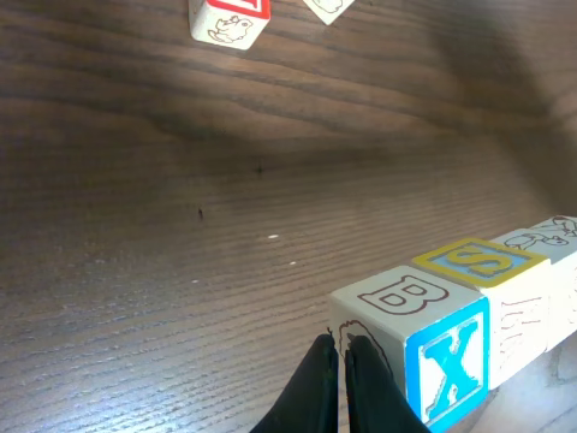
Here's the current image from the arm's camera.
The lateral offset of the block at (420, 314) from the gripper fingertips is 1.8 centimetres right.
Relative to the camera, the block at (420, 314) sits at a depth of 9.0 centimetres.
In the gripper's camera frame, the direction toward the block at (420, 314) is up.
